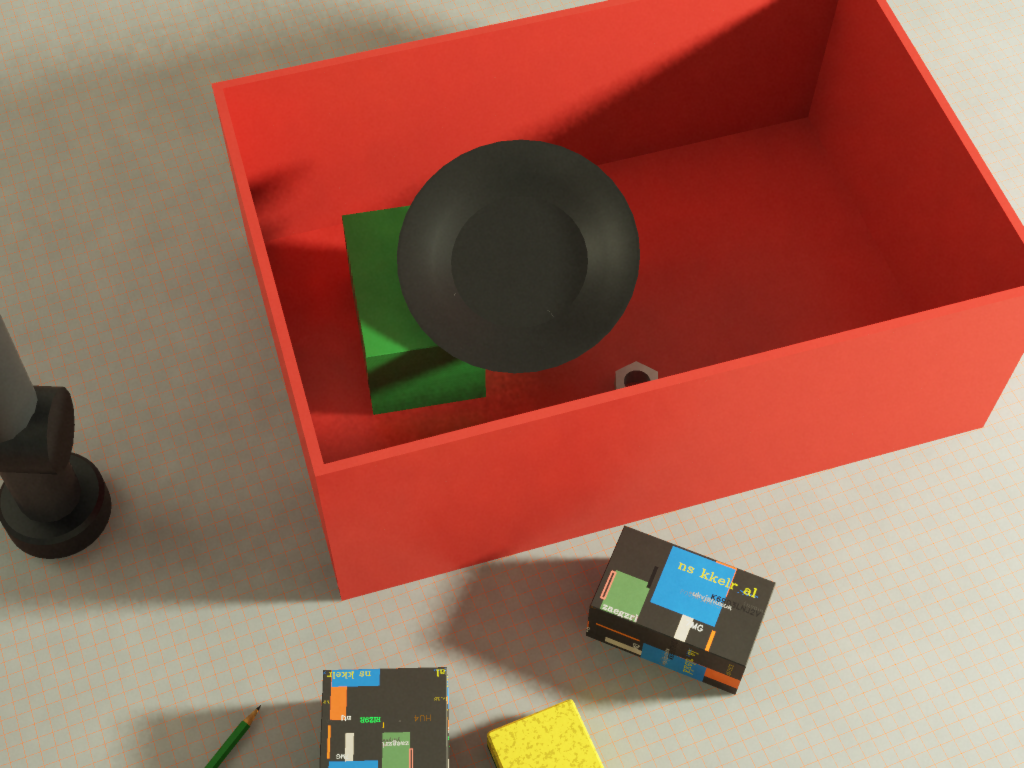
If I'm looking through this camera, how far away is the plate @ (518, 256)? Answer in a sentence.
From the lens, the plate @ (518, 256) is about 1.31 metres away.
How far into the scene is the box @ (679, 609), counting from the camera? Answer in a sentence.
Measured from the camera, the box @ (679, 609) is 1.20 metres away.
So how far is the box @ (679, 609) from the plate @ (518, 256)? Answer in a sentence.
From the box @ (679, 609) to the plate @ (518, 256) it is 0.34 metres.
